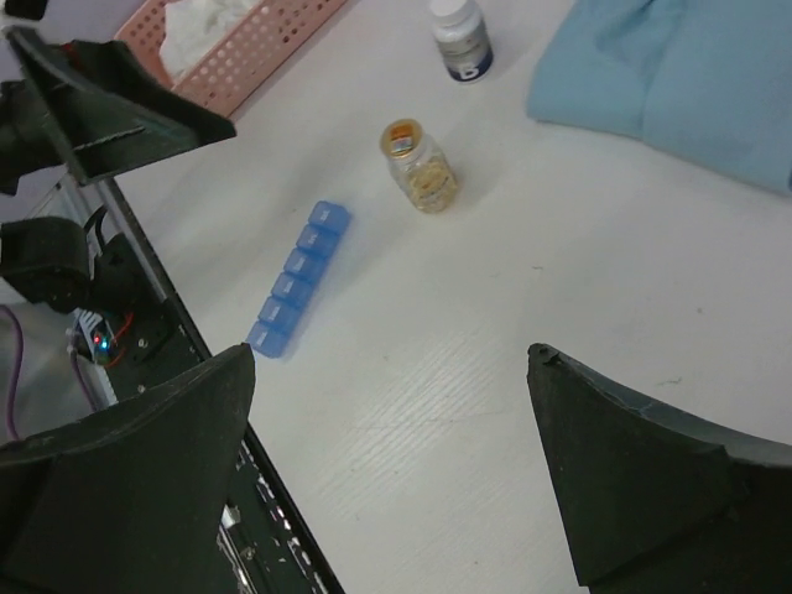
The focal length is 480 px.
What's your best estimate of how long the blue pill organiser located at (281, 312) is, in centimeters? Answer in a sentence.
At its longest, the blue pill organiser located at (281, 312) measures roughly 17 centimeters.
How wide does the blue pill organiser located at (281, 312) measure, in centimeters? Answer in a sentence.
To grasp the blue pill organiser located at (281, 312), the gripper must open about 4 centimeters.
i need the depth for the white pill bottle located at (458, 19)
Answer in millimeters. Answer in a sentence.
The depth of the white pill bottle located at (458, 19) is 447 millimeters.
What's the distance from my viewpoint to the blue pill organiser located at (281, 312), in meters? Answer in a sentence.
Looking through the camera, the blue pill organiser located at (281, 312) is about 0.49 meters away.
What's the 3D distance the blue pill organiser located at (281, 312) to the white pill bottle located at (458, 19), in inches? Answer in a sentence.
The distance from the blue pill organiser located at (281, 312) to the white pill bottle located at (458, 19) is 13 inches.
